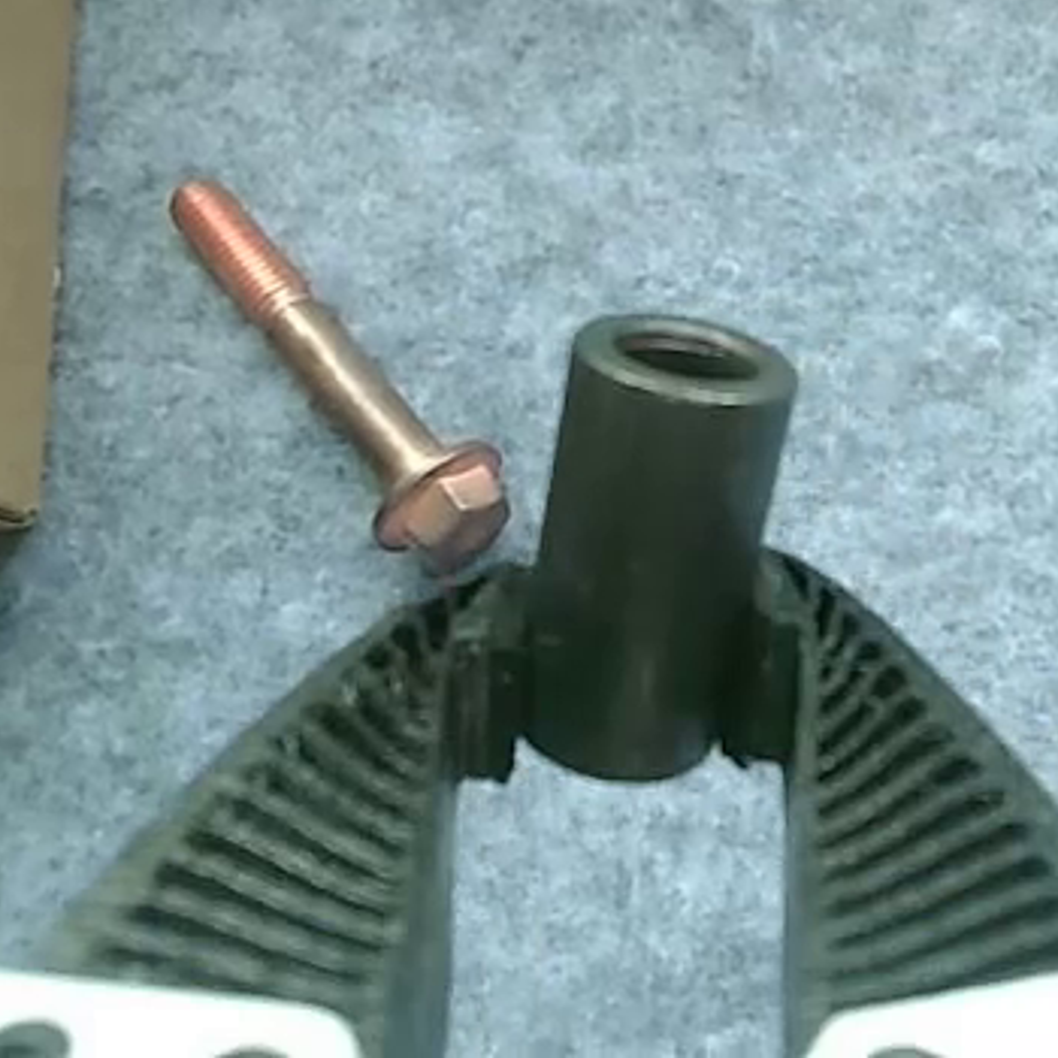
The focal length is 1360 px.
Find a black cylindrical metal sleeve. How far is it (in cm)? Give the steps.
Pixel: (678, 406)
Endpoints: (606, 774), (692, 320)
Size in pixels = √((692 - 606)² + (774 - 320)²) = 462 px
True size ≈ 3.9 cm
Distance = focal length · true size / size in pixels = 1360 · 3.9 / 462 = 11.5 cm
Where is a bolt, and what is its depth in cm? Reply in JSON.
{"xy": [442, 506], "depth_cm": 18.6}
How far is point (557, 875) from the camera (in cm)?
18.3
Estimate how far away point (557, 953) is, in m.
0.180
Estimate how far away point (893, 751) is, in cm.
9.8
